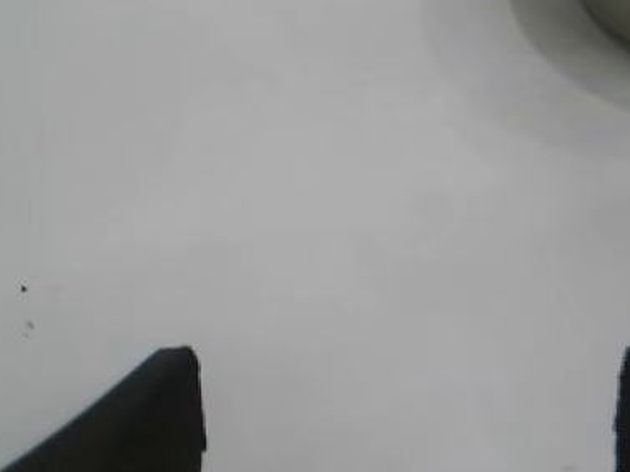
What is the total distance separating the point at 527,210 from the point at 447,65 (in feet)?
0.337

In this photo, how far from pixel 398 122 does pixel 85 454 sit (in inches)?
14.35

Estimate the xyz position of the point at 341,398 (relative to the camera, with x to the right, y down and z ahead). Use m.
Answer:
(0.011, 0.068, 0.361)

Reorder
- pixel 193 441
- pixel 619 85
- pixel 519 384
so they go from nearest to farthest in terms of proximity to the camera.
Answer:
pixel 193 441, pixel 519 384, pixel 619 85

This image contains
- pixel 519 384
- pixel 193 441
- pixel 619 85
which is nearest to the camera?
pixel 193 441

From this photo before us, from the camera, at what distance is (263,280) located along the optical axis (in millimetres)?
395

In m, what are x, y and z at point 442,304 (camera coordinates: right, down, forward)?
(0.057, 0.031, 0.381)

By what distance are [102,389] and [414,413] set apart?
13.0 centimetres

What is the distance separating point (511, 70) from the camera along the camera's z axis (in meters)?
0.457

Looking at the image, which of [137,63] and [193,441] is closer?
[193,441]

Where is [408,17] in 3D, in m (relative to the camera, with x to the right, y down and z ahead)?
(0.053, -0.125, 0.484)

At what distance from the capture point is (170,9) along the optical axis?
49.7cm

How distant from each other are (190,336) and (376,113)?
151mm

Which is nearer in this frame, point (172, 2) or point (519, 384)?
point (519, 384)

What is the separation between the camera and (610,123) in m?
0.433

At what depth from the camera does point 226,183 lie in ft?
1.399

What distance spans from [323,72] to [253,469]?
218 mm

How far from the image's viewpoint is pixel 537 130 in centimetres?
43.3

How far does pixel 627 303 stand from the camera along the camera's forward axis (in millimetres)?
375

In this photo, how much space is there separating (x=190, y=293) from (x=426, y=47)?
0.191 m

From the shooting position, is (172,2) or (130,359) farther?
(172,2)

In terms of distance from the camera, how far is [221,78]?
0.465 metres

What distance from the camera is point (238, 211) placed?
417 millimetres
